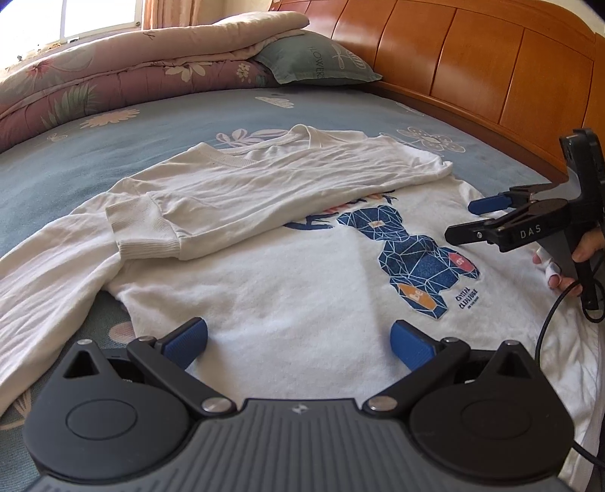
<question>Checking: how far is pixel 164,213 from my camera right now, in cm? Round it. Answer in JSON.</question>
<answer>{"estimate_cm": 21}</answer>
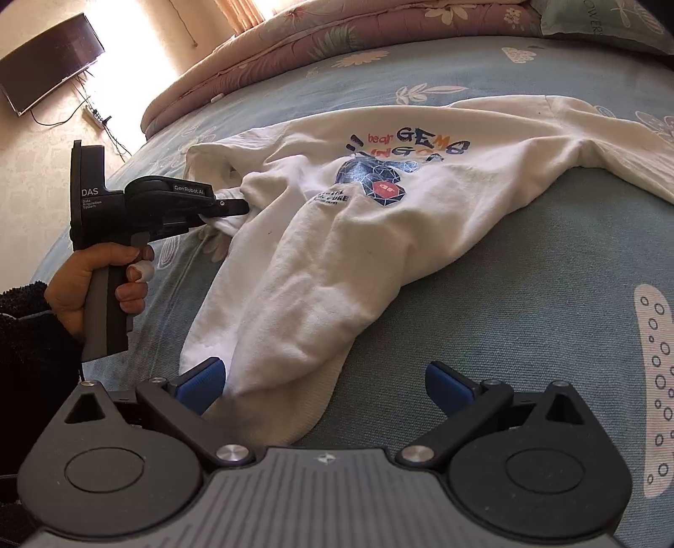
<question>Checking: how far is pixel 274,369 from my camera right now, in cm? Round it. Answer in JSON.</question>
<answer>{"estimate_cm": 16}</answer>
